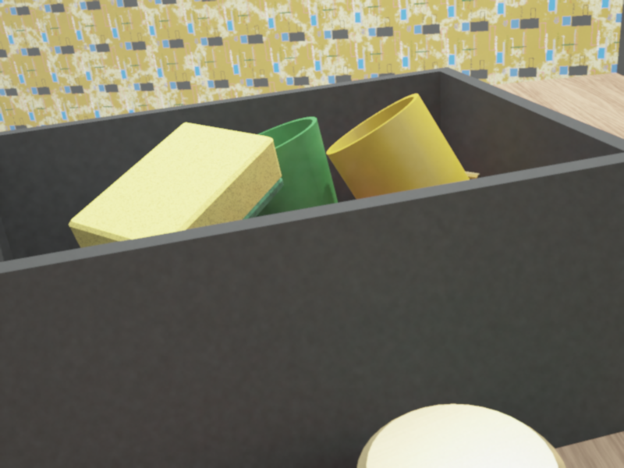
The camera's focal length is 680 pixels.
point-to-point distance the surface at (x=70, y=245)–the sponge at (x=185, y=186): 21cm
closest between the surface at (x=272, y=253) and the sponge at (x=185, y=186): the surface at (x=272, y=253)
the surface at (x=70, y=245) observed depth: 54cm
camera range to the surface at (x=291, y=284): 31cm
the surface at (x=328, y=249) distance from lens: 31cm
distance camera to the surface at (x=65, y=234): 53cm
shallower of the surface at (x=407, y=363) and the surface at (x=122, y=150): the surface at (x=407, y=363)
